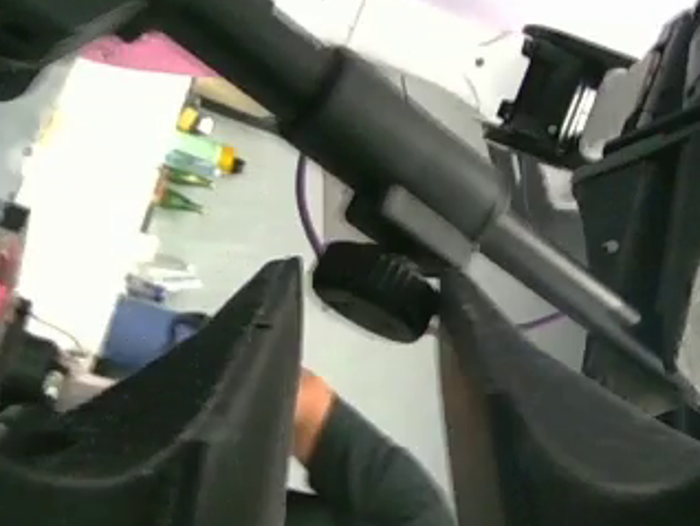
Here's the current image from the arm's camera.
[request] Please identify which of the spot at pixel 485,388 and the spot at pixel 256,51 is nearest the camera.
[reply] The spot at pixel 485,388.
[request] For the spot at pixel 230,67 and the spot at pixel 201,194, whose distance to the camera is larger?
[reply] The spot at pixel 201,194.
[request] Report the depth difference of the spot at pixel 146,234 with respect to the spot at pixel 401,491.
[reply] 5.0 feet.
[request] More than 5 feet between the camera and the spot at pixel 172,172? Write 1 for yes and 0 for no.
[reply] 1
[request] How far are the spot at pixel 401,491 and the spot at pixel 485,388 from each other?
[reply] 3.9 feet.
